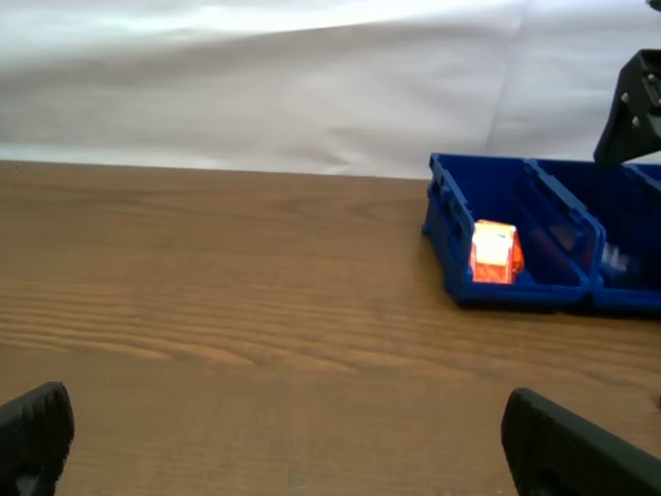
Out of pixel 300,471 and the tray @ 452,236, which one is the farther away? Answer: The tray @ 452,236.
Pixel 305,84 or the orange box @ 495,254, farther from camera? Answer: Pixel 305,84.
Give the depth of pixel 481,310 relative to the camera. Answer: Roughly 39.4 centimeters.
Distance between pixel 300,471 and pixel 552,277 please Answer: Roughly 27.6 centimeters.
